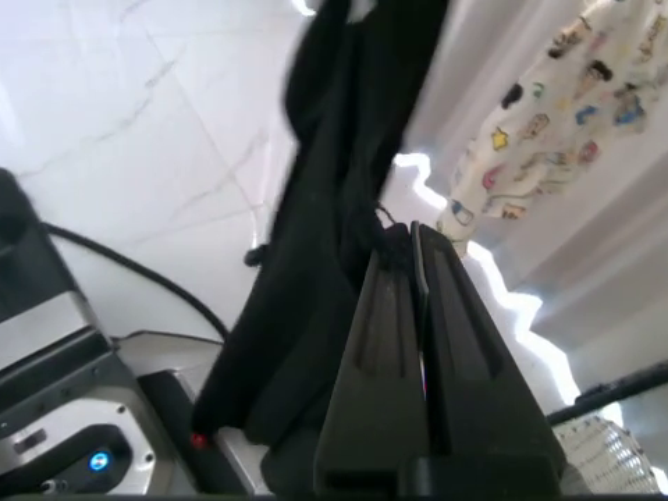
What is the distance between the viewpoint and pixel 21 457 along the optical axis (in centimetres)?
47.1

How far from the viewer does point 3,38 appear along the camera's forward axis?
4.695 feet

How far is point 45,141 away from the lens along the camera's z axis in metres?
1.284

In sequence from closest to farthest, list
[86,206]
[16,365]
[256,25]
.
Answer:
1. [16,365]
2. [86,206]
3. [256,25]

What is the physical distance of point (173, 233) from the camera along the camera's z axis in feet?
4.016

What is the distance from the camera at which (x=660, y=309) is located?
106.5 cm

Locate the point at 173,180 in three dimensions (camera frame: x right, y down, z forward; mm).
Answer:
(-449, -199, 1313)

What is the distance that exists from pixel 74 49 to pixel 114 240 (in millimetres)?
729

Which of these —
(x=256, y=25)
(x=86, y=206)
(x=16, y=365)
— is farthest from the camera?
(x=256, y=25)

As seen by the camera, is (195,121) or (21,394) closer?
(21,394)

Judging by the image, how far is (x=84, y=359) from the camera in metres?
0.529

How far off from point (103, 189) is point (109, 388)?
0.870m

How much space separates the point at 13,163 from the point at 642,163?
157.7cm

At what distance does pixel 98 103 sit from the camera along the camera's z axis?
1.396 meters

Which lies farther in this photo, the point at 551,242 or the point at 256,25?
the point at 256,25

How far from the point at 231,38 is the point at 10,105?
0.721 metres

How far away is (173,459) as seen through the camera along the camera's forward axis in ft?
1.656

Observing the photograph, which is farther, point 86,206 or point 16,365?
point 86,206

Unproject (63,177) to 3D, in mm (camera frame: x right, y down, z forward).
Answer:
(-706, -192, 1239)

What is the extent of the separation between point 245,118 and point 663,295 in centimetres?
129.9

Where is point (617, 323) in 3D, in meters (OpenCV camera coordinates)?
(0.783, 0.202, 1.181)

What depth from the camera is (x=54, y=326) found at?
1.713 ft

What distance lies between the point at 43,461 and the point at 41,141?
1075mm
